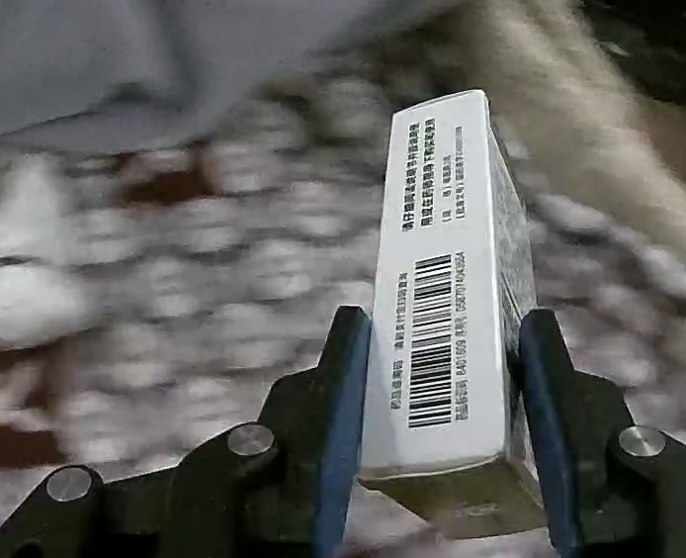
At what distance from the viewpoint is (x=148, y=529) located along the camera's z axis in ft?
0.246

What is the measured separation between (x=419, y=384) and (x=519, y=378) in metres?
0.019

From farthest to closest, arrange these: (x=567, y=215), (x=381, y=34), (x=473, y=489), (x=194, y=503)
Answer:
(x=381, y=34) → (x=567, y=215) → (x=473, y=489) → (x=194, y=503)

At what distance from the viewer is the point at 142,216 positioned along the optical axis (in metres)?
0.265

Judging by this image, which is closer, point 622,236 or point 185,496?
point 185,496

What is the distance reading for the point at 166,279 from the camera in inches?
10.01

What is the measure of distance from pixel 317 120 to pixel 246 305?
100 millimetres

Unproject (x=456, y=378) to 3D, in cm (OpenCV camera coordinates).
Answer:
(2.0, 1.8, 10.6)

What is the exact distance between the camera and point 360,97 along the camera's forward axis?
296 mm

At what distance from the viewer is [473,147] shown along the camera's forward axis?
14.8 centimetres

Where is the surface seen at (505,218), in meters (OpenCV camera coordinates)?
(0.038, -0.014, 0.140)

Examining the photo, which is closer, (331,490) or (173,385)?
(331,490)

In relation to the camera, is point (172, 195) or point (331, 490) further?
point (172, 195)

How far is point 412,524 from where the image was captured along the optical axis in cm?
20.6

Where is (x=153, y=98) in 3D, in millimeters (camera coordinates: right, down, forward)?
(-92, -82, 271)

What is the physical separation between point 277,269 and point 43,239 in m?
0.102

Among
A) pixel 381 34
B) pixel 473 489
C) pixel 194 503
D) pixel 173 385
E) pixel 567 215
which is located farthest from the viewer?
pixel 381 34

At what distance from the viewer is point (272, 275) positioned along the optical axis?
26.1cm

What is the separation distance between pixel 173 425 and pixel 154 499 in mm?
156

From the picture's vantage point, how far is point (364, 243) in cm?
27.4

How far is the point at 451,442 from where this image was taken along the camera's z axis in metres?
0.098

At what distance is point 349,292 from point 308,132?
0.088 m

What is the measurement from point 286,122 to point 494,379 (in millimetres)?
223
